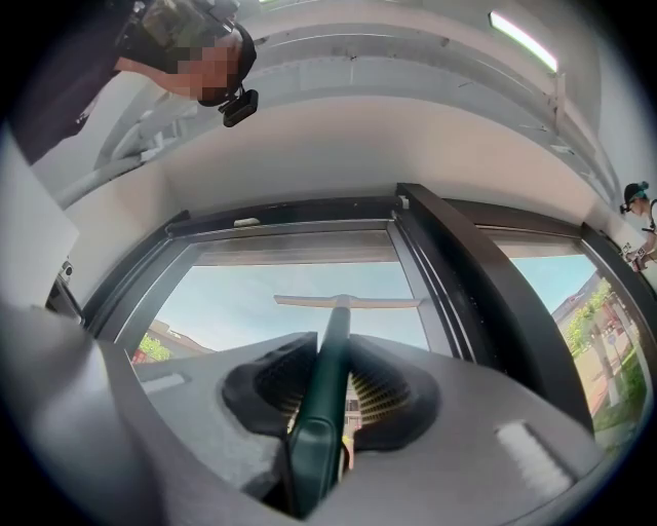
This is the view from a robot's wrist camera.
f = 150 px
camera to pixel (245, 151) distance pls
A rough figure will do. Its depth is about 37 centimeters.
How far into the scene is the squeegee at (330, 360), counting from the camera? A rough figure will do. 10 centimeters from the camera.
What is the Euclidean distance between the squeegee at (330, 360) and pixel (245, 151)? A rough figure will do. About 55 centimeters.
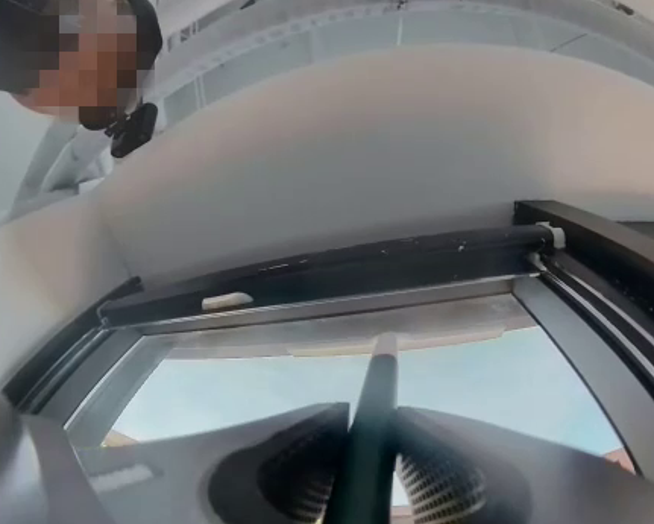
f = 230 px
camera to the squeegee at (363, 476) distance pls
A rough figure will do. Its depth is about 7 centimeters.
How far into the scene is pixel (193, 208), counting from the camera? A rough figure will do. 42 centimeters from the camera.
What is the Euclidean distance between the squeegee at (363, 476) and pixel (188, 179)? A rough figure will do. About 48 centimeters.
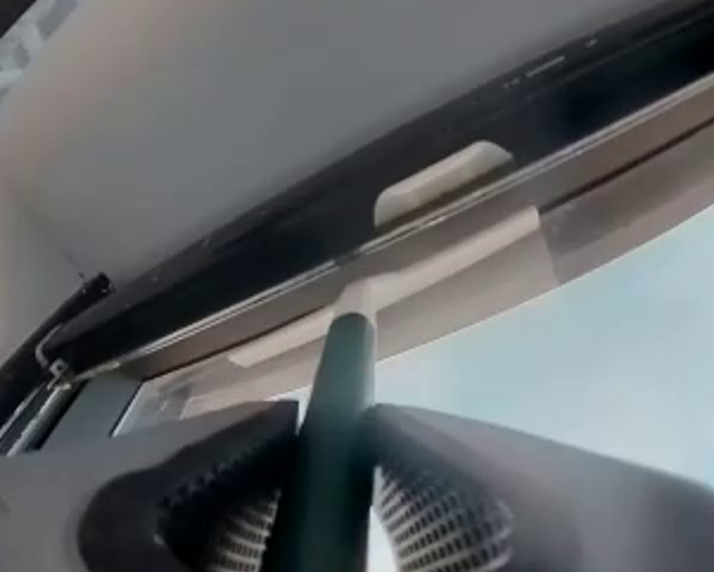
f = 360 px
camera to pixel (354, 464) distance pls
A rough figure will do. Its depth is about 10 centimeters.
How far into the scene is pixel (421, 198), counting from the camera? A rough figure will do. 17 centimeters from the camera.
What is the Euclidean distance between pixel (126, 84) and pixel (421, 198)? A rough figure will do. About 31 centimeters.
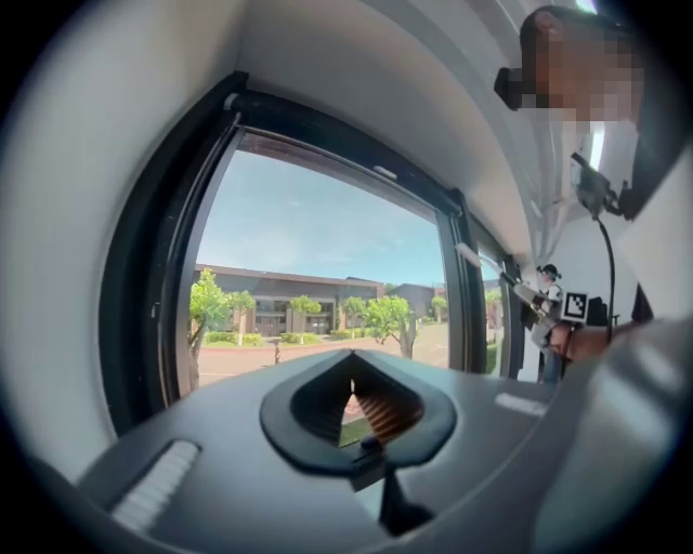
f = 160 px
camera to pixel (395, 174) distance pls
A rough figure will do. Its depth is about 38 centimeters.
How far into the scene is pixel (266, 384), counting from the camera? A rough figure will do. 6 centimeters from the camera.
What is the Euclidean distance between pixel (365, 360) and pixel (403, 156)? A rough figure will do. About 60 centimeters.
